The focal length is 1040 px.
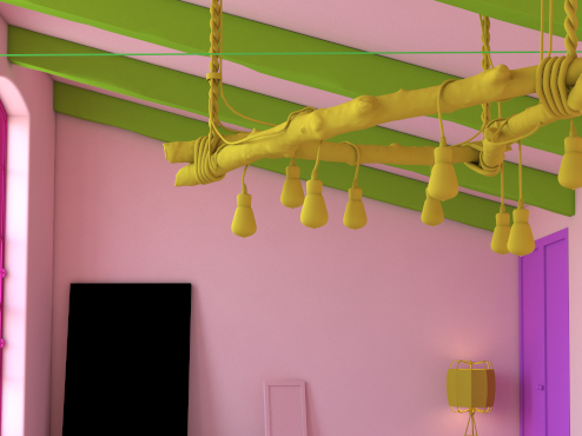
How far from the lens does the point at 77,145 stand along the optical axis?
10.2 metres

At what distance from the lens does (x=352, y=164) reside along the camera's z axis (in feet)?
14.7

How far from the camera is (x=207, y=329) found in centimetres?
996

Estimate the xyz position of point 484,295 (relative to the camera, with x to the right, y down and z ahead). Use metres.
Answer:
(1.87, 0.75, 10.05)

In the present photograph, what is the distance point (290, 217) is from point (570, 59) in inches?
270

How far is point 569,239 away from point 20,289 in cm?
461

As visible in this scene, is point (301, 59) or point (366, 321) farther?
point (366, 321)

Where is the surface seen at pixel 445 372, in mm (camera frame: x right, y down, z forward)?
(1488, 1488, 9952)

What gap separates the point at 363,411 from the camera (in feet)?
32.4

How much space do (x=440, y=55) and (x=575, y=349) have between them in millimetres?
3095

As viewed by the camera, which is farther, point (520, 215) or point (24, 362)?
point (24, 362)

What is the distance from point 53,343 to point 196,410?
1504mm

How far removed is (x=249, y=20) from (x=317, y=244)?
12.7 ft

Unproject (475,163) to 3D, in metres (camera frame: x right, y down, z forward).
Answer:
(0.84, -0.25, 4.77)

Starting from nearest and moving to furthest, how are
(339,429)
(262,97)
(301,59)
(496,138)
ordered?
(496,138), (301,59), (262,97), (339,429)

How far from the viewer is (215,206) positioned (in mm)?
10106

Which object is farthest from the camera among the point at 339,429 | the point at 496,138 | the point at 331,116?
the point at 339,429

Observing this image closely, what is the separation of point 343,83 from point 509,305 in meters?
4.31

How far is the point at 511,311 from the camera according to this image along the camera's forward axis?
10.0 metres

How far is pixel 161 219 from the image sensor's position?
33.1ft

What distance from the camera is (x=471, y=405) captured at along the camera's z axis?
9.41m

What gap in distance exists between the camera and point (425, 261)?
1008 centimetres

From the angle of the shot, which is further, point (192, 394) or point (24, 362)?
point (192, 394)
